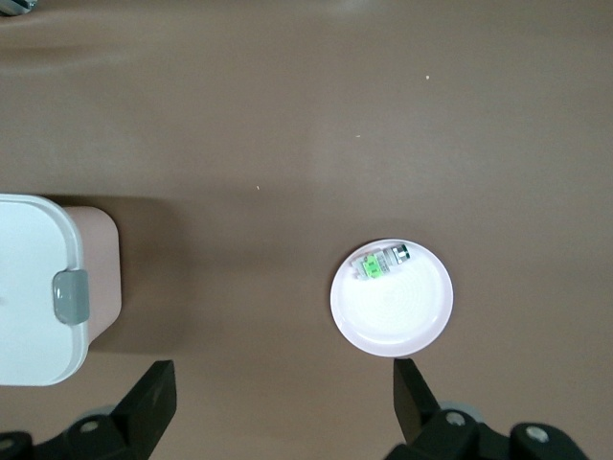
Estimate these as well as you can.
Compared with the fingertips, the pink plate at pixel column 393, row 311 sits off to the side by 15 cm to the right.
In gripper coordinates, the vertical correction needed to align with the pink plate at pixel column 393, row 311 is 11 cm down.
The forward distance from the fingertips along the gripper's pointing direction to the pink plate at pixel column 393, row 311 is 40 cm.
